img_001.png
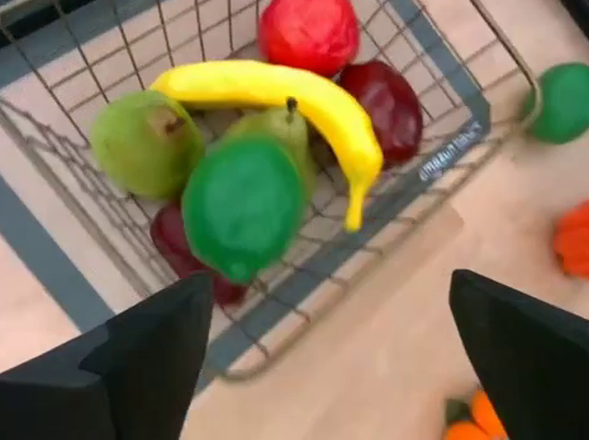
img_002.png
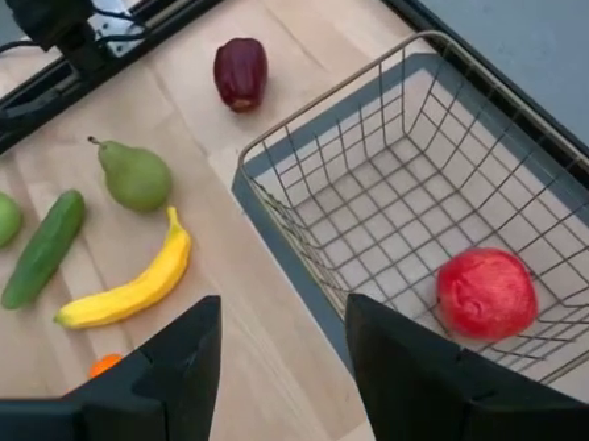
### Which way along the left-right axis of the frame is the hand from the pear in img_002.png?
right

